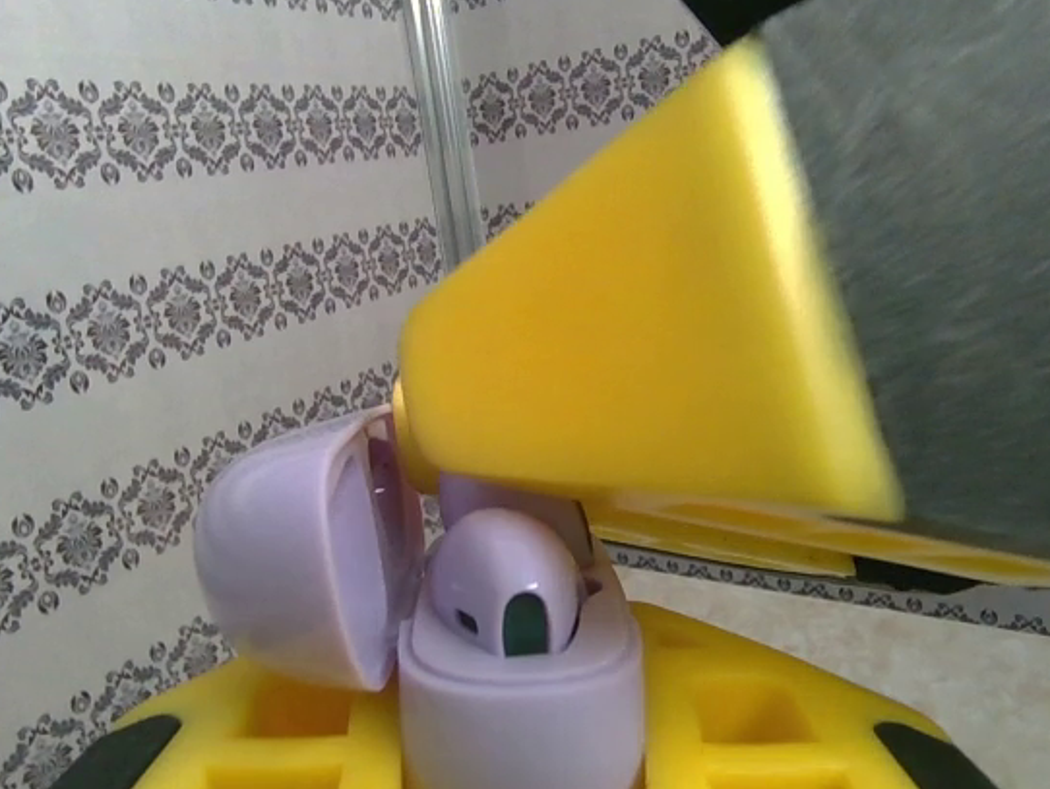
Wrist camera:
- Planning a pinch grasp on the purple earbud at x=504, y=576: how wide is it?
- Approx. 1.3 cm.
- What depth does the camera see the purple earbud at x=504, y=576 at?
- Approx. 6.0 cm.
